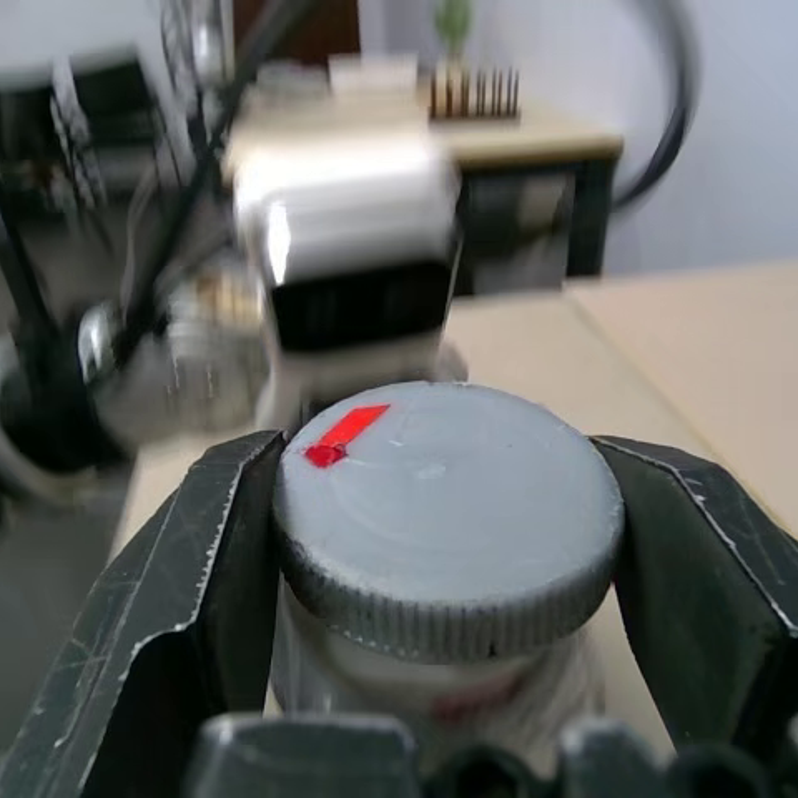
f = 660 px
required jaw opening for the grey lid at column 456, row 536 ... 44mm
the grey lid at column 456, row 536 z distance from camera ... 81mm
